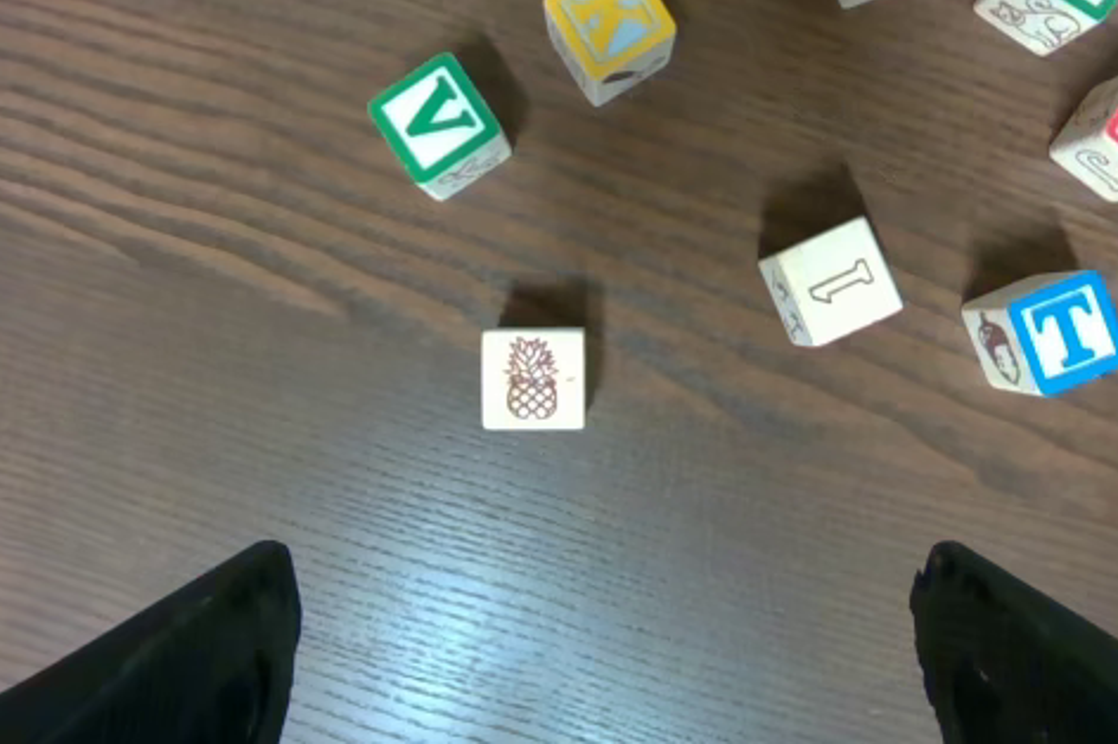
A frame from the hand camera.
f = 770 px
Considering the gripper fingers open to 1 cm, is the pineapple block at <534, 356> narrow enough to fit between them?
No
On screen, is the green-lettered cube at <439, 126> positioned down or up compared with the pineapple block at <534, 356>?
Up
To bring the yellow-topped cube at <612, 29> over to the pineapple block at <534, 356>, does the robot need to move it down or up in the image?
Down
